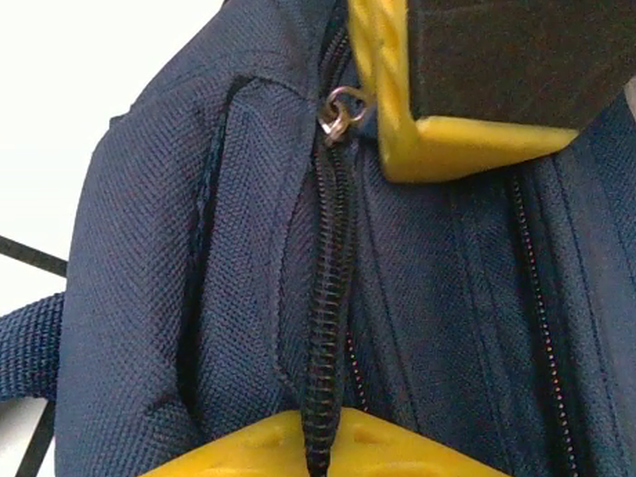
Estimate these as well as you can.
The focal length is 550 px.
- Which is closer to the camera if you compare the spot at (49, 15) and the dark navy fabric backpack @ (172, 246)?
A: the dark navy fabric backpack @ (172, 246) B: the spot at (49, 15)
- A
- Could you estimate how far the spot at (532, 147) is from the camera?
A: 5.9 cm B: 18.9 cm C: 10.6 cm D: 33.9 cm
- C
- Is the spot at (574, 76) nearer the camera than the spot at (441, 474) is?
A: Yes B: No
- B
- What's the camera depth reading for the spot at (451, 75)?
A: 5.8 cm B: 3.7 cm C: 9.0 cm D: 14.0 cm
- C
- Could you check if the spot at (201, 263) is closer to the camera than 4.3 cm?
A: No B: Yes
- A
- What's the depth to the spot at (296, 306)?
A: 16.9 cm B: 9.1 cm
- B
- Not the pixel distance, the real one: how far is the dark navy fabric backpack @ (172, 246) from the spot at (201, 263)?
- 0.6 cm
